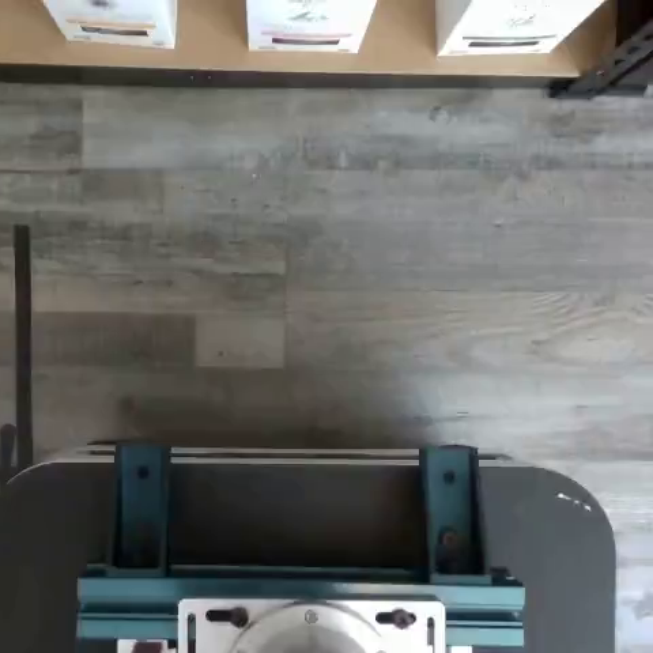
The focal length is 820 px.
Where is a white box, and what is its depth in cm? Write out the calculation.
Position in the image: (306, 26)
Opposite edges: (248, 26), (366, 26)
Apparent size = 366 - 248 = 118 px
Actual size ≈ 11.7 cm
Distance = focal length × actual size / apparent size = 820 × 11.7 / 118 = 81.3 cm
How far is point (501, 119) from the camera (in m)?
0.963
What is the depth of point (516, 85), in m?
0.948
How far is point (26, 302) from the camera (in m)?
0.987
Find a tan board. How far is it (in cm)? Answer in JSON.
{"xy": [19, 33], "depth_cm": 91.1}
